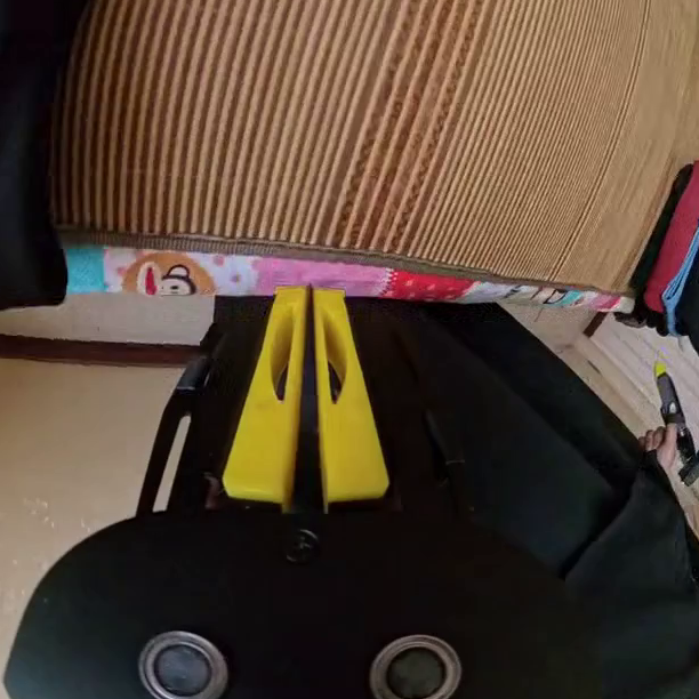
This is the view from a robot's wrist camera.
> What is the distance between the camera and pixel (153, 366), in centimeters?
Around 104.8 cm.
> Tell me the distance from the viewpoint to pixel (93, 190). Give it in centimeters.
Somewhere near 14.4 cm.
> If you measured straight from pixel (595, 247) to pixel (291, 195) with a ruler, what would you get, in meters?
Looks like 0.487 m.
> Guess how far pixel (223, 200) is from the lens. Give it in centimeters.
18.9 cm from the camera.
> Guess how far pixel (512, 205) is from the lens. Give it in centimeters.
Looks like 28.6 cm.
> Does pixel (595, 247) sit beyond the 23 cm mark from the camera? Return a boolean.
true
